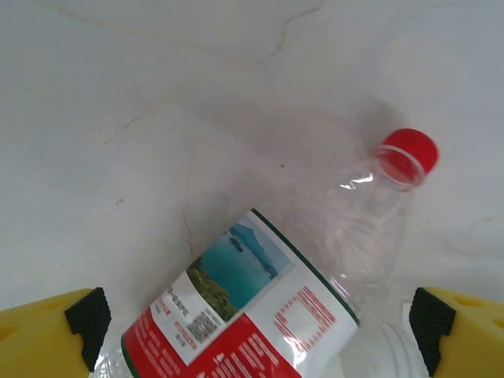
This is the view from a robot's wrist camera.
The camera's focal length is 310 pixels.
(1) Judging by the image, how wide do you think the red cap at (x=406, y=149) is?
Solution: about 3.0 centimeters
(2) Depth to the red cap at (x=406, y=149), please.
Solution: about 16.9 centimeters
